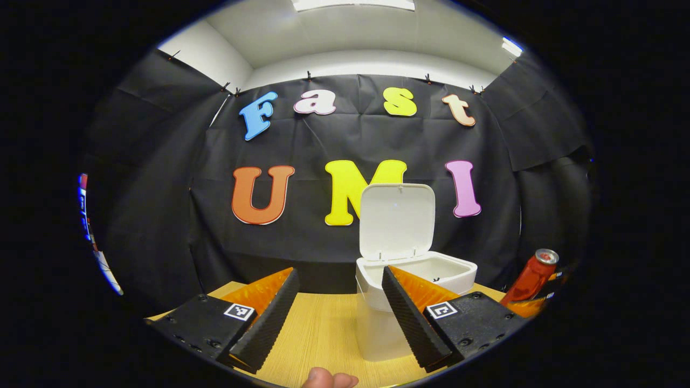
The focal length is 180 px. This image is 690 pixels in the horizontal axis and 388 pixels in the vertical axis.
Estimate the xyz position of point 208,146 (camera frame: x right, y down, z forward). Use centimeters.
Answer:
(-68.7, -30.1, 64.7)

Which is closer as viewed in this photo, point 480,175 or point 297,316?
point 297,316

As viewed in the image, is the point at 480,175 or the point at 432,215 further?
the point at 480,175

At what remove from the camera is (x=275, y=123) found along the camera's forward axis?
726mm

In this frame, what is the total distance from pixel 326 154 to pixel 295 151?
13.9 cm

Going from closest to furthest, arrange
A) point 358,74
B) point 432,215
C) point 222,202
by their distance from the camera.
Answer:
point 432,215, point 222,202, point 358,74

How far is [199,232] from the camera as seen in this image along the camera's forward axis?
0.559 m

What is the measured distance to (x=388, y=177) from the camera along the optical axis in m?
0.662

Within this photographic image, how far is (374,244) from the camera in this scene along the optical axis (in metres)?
0.362

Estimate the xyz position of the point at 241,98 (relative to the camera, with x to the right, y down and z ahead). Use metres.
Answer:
(-0.621, -0.689, 0.748)

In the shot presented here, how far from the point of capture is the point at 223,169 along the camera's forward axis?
657mm

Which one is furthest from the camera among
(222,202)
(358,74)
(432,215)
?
(358,74)

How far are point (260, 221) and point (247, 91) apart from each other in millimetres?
922

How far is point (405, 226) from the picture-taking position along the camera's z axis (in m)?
0.365

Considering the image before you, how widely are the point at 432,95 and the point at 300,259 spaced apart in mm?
1182

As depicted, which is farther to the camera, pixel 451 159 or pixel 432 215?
pixel 451 159

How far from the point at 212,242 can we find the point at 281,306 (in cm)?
73.0

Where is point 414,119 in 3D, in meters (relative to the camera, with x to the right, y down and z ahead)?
(0.357, -0.441, 0.723)

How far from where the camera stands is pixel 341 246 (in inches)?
23.46

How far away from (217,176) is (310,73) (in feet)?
2.993

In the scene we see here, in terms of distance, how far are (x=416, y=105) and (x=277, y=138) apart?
742 mm

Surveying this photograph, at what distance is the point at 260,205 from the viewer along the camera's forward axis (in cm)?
63.7

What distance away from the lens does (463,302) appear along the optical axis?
0.062m
